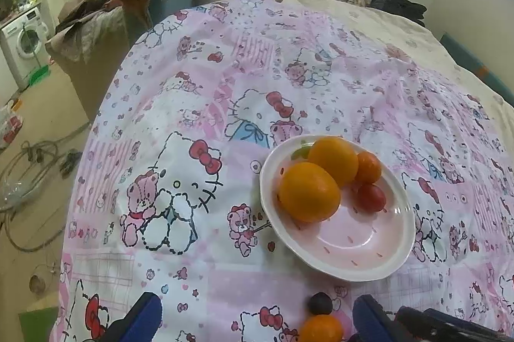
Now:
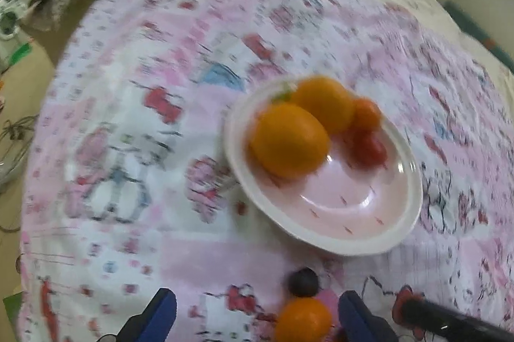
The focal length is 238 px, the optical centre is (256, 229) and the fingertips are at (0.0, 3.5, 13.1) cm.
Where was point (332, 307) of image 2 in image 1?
[343, 322]
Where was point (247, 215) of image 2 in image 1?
[276, 251]
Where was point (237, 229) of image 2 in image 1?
[267, 262]
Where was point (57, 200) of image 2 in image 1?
[108, 229]
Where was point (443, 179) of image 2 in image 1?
[435, 217]
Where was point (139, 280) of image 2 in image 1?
[190, 301]
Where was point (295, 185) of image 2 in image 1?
[312, 228]
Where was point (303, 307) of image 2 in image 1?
[321, 322]
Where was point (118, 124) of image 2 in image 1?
[167, 170]
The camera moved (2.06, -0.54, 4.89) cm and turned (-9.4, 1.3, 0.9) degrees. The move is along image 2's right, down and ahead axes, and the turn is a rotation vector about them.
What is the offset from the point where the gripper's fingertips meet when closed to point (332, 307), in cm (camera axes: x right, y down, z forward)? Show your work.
Match in image 1: (343, 322)
Lens distortion: too large to triangulate
Depth by eye ≈ 17.7 cm
Right of the camera ≈ 6.1 cm
Down from the camera ≈ 6.3 cm
Offset = (right, down, depth) − fingertips = (6.1, 6.3, 17.7) − (0.0, 3.5, 13.1) = (6.1, 2.8, 4.6) cm
If I closed now, would that point be between the fingertips? no
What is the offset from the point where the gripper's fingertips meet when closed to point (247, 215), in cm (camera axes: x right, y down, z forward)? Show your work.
Match in image 1: (276, 251)
Lens distortion: small
Without the rotation = (276, 251) rotated by (9.4, -1.3, -0.9) degrees = (271, 212)
Parallax in x = 271 − 247 = 24 px
Pixels from centre = 271 − 256 = 15 px
Depth = (focal length × move right − pixels from centre × move ahead) / parallax = (238 × 2.06 − 15 × 4.89) / 24 = (490.28 − 73.35) / 24 = 416.93 / 24 = 17.4 cm
Right of the camera = (x − centre x) × depth / focal length = (247 − 256) × 17.4 / 238 = -0.7 cm
Down from the camera = (y − centre y) × depth / focal length = (215 − 229) × 17.4 / 238 = -1.0 cm
Offset = (right, down, depth) − fingertips = (-0.7, -1.0, 17.4) − (0.0, 3.5, 13.1) = (-0.7, -4.5, 4.3) cm
If I closed now, would that point be between the fingertips? no
